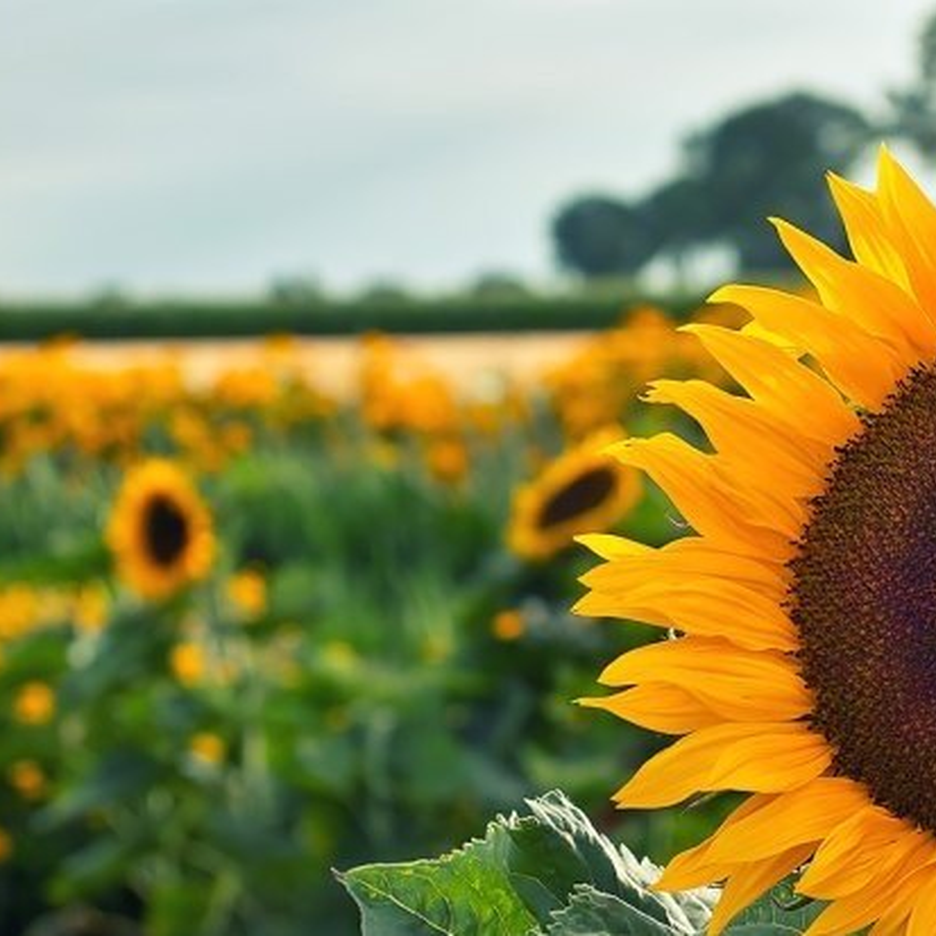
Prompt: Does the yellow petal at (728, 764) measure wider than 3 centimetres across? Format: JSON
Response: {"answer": false}

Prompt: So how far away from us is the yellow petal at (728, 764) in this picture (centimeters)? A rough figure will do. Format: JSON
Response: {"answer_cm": 94}

